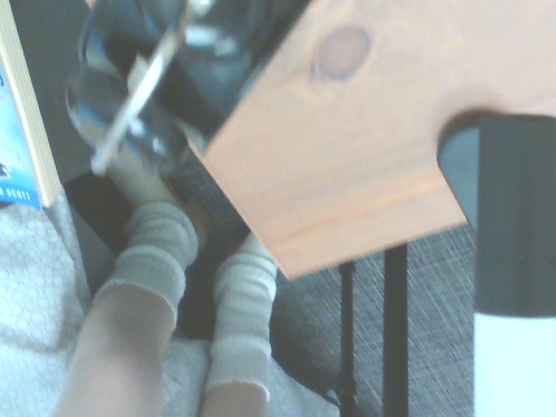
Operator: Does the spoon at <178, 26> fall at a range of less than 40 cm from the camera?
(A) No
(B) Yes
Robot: B
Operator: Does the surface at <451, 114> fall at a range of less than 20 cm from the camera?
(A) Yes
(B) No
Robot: B
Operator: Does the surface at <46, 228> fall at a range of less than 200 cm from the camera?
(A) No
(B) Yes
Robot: B
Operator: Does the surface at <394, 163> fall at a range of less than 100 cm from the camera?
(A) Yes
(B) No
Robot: A
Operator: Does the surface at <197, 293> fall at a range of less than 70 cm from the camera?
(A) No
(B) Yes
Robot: A
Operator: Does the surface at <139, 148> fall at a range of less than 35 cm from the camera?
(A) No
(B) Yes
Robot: B
